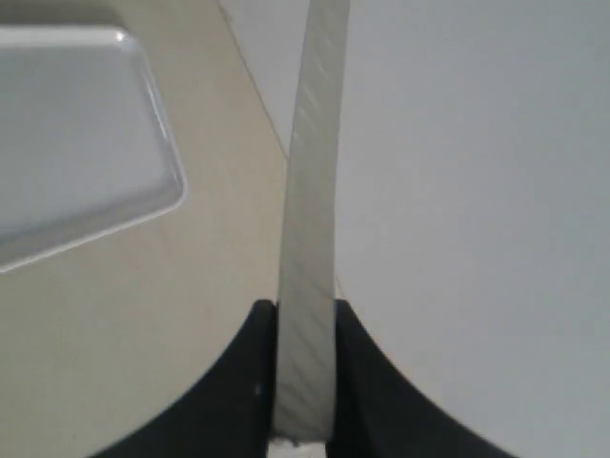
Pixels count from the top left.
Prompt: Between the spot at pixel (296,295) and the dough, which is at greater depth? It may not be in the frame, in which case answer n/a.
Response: n/a

Prompt: What is the direct line distance between the spot at pixel (183,230) and the spot at pixel (290,317)?
Response: Somewhere around 0.470 m.

Prompt: Can you see the tray? Reply YES or NO.
Response: YES

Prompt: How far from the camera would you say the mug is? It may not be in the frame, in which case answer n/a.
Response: n/a

